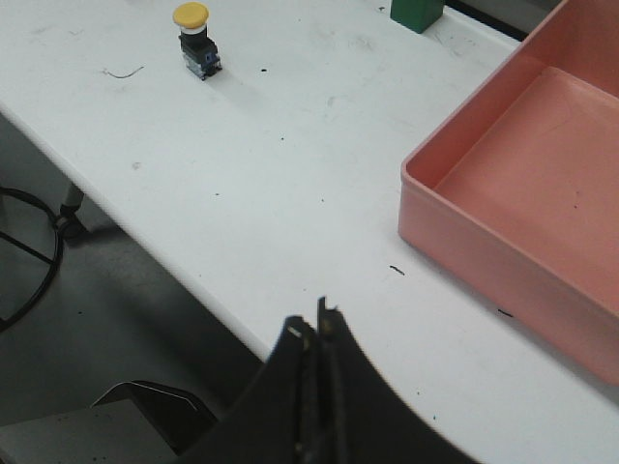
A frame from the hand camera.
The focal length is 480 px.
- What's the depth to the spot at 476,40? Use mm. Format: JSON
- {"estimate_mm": 584}
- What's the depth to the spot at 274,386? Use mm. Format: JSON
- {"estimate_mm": 81}
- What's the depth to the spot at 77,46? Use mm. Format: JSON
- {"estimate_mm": 589}
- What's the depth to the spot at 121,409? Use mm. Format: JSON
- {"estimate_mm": 863}
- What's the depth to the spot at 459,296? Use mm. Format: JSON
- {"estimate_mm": 421}
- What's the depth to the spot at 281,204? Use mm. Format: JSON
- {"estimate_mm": 474}
